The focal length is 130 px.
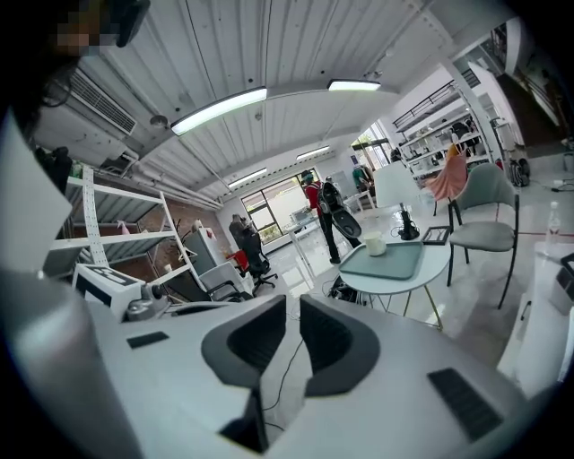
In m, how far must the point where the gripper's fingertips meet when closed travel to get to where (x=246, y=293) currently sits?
1.604

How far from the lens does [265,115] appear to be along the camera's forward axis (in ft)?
6.637

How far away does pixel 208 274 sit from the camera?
1.409 metres

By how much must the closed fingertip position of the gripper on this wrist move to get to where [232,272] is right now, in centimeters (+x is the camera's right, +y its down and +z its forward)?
(-68.8, 47.7, 139.9)

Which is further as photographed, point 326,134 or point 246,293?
point 326,134

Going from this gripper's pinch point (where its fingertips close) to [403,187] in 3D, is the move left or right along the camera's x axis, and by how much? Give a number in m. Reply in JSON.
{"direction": "right", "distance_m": 0.469}

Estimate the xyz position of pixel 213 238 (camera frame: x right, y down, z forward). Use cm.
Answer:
(-150.4, 21.4, 240.4)

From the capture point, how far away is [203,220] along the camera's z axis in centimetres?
357.6

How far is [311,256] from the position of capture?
2.926 metres

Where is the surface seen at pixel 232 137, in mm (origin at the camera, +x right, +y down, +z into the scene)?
(-1130, -1759, 2233)

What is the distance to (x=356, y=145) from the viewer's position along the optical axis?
4.858 m

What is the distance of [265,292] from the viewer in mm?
2173

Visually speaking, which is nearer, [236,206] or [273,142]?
[273,142]

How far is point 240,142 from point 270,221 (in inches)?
108.85

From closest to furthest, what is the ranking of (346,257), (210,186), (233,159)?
1. (346,257)
2. (233,159)
3. (210,186)

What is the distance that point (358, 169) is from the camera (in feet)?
16.543

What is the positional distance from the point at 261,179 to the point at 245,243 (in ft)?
10.337

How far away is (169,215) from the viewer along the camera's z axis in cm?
131.4

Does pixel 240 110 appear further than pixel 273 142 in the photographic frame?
No

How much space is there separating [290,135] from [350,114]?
1.788m

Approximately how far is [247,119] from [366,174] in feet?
16.521

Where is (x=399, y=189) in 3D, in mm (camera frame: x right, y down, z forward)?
(451, -159, 462)

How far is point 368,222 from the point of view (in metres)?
3.122

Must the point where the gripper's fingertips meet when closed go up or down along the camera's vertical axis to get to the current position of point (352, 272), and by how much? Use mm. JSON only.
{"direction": "down", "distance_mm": 138}

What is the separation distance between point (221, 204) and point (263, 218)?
5.106 feet

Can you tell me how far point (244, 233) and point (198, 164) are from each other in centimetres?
192.6

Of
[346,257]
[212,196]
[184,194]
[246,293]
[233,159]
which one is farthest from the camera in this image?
[212,196]
